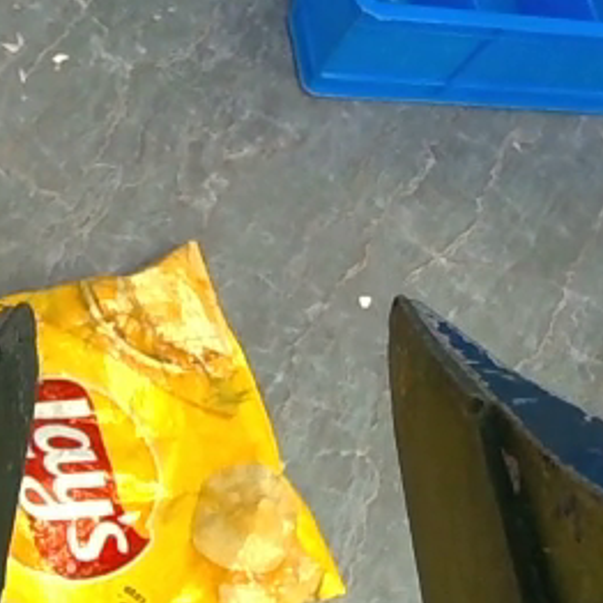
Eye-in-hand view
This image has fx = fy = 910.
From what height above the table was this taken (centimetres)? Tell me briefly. The camera is at 40.1 cm.
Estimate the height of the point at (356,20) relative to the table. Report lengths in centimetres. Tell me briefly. Its height is 7.2 cm.
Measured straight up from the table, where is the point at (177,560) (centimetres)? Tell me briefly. It's 2.1 cm up.
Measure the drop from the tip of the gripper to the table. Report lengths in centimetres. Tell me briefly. I'd estimate 26.4 cm.
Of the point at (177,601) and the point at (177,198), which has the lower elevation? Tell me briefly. It's the point at (177,198).
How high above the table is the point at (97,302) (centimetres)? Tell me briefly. It's 1.7 cm up.
